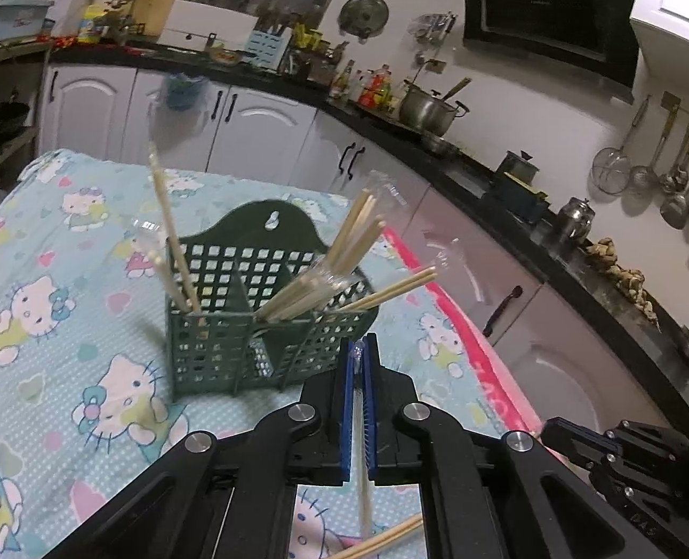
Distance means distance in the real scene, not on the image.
The straight-line distance between the point at (354, 93) and the point at (522, 302) is 1563 millimetres.
The point at (463, 35) and the point at (412, 498) sit about 1915 millimetres from each other.
Straight-line distance, the point at (423, 140) to the point at (232, 26): 1308 millimetres.
Comparing how far the point at (549, 26) and the point at (354, 93) are from the camera, the farther is the point at (354, 93).
Measured from the camera, the point at (412, 498) is 254 millimetres away.
Comparing how far the point at (232, 26) and the point at (522, 302) are from the camera, the farther is the point at (232, 26).
